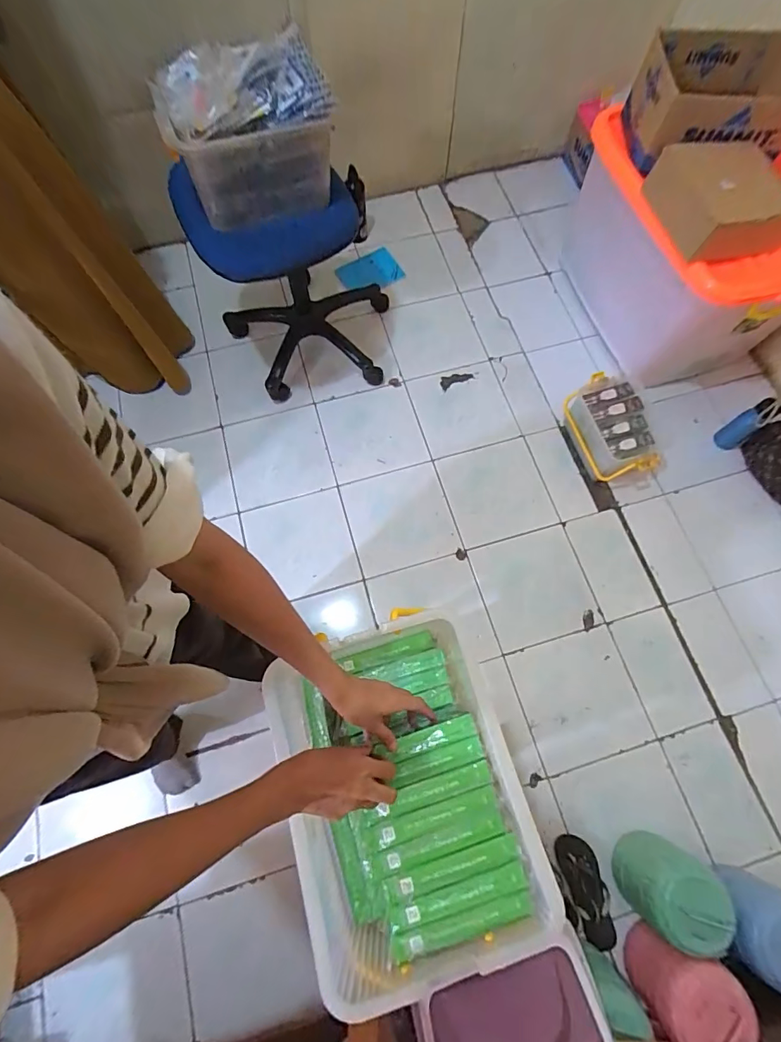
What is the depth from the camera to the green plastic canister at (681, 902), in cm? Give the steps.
Edges: (618, 840), (732, 944)
Actual size across the line of sight ≈ 31.5 cm
Size in the image = √((732 - 618)² + (944 - 840)²) = 154 px
Focal length ≈ 440 px
Depth = focal length × actual size / size in the image = 440 × 31.5 / 154 = 90.0 cm
